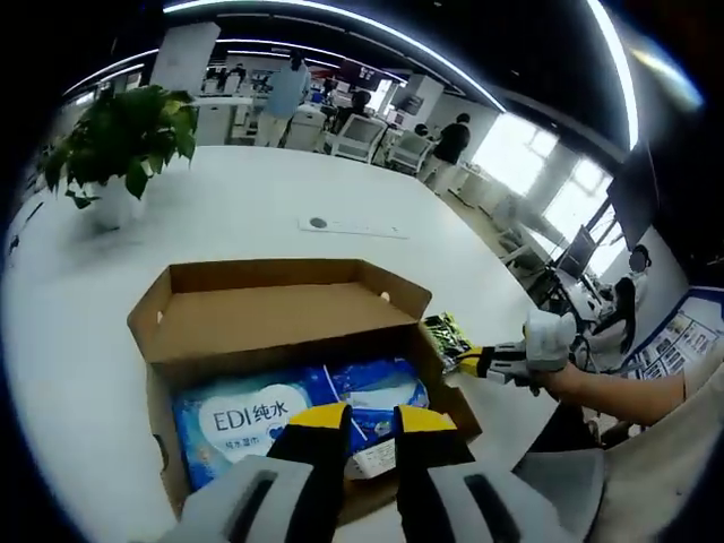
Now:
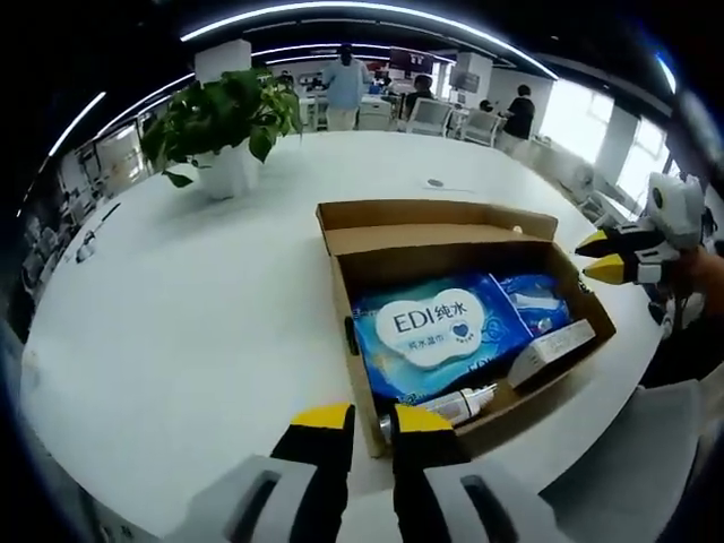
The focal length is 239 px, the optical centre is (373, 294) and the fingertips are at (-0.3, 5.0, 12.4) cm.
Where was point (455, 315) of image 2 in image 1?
[274, 416]
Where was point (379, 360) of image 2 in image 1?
[203, 453]
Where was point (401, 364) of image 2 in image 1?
[222, 460]
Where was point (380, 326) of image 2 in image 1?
[202, 421]
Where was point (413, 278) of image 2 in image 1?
[237, 372]
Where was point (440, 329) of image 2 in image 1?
[256, 431]
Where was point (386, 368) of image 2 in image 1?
[210, 461]
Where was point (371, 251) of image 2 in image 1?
[184, 358]
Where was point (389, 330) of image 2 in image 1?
[210, 427]
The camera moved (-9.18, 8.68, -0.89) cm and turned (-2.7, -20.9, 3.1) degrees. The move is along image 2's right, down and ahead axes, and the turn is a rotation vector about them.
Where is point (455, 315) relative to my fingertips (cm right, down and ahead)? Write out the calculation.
Same point in image 1: (274, 416)
Lens distortion: too large to triangulate
Depth by eye ≈ 22.2 cm
Right of the camera ≈ 8.0 cm
Down from the camera ≈ 2.0 cm
Offset = (right, down, depth) − fingertips = (8.0, 2.0, 22.2) − (-0.3, 5.0, 12.4) = (8.3, -3.0, 9.8) cm
If I closed now, would that point be between the fingertips? no
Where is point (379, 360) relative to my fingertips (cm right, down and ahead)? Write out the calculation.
Same point in image 1: (203, 453)
Lens distortion: too large to triangulate
Depth by eye ≈ 19.5 cm
Right of the camera = (x − centre x) × depth / focal length = (379 − 373) × 19.5 / 239 = 0.5 cm
Down from the camera = (y − centre y) × depth / focal length = (360 − 294) × 19.5 / 239 = 5.4 cm
Offset = (right, down, depth) − fingertips = (0.5, 5.4, 19.5) − (-0.3, 5.0, 12.4) = (0.8, 0.4, 7.1) cm
If I closed now, would that point be between the fingertips? no
